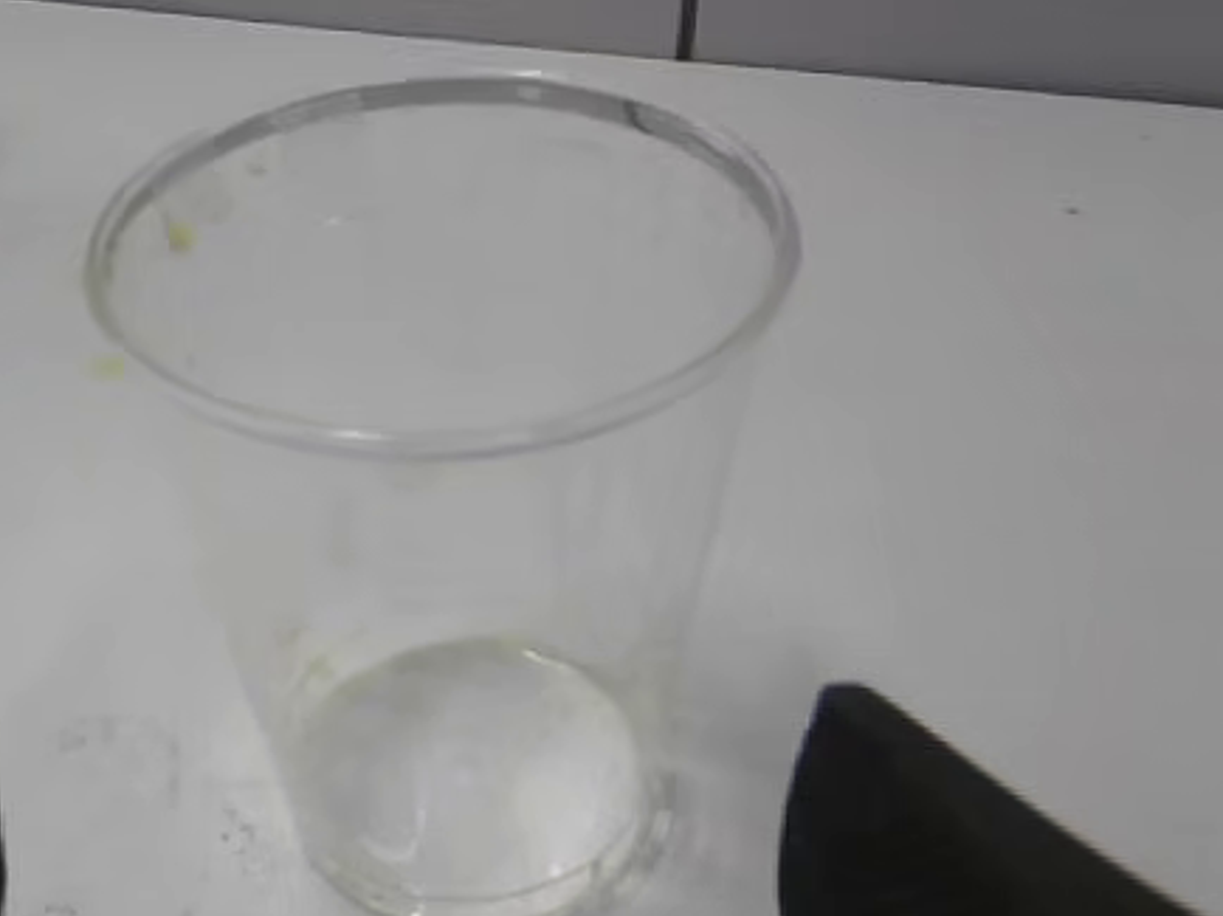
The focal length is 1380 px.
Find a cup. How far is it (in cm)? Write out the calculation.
Position in the image: (452, 317)
Edges: (376, 88), (655, 811)
Span in pixels = sqrt((655 - 376)^2 + (811 - 88)^2) = 775 px
Real span: about 10.7 cm
Distance = focal length * real span / span in pixels = 1380 * 10.7 / 775 = 19.1 cm
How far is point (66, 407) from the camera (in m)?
0.281
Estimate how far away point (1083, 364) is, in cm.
26.8
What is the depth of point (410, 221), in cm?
18.7
